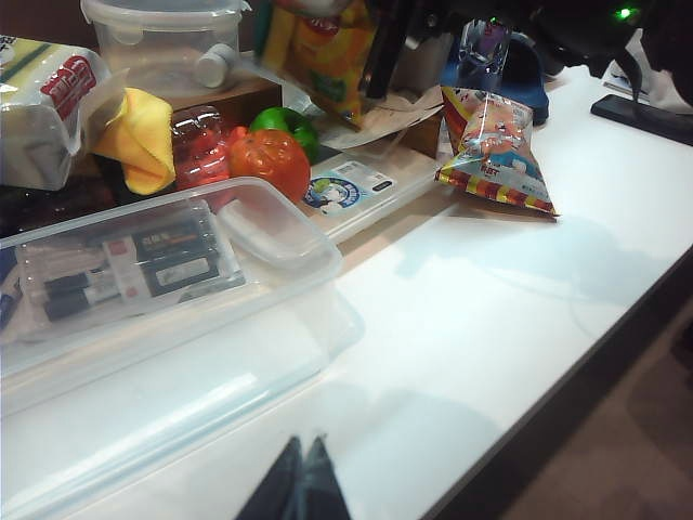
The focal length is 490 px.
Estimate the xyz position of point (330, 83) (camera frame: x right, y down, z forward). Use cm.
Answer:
(-2.6, -18.4, 51.2)

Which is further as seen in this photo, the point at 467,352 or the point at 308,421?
the point at 467,352

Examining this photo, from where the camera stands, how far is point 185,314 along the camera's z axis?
411 millimetres

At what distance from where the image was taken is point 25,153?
33.8 cm

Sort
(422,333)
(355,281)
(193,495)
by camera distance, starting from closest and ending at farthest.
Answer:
(193,495)
(422,333)
(355,281)

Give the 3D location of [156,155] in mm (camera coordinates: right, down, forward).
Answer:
(-164, -87, 406)

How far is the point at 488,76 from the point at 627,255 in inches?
12.06

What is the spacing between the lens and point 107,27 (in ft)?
1.577

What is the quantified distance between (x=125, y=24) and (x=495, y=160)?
1.281ft

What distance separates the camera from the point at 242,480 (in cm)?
30.7

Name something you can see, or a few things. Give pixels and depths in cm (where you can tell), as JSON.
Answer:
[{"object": "transparent plastic box", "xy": [196, 379]}, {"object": "tabletop", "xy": [487, 294], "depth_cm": 45.5}]

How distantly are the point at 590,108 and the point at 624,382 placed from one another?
30.93 inches

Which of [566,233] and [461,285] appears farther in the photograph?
[566,233]

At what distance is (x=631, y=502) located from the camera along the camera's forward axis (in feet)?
3.386

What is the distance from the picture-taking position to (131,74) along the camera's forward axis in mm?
503

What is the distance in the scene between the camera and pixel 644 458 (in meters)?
1.113

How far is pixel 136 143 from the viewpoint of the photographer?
1.326 feet

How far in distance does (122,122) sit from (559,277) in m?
0.419
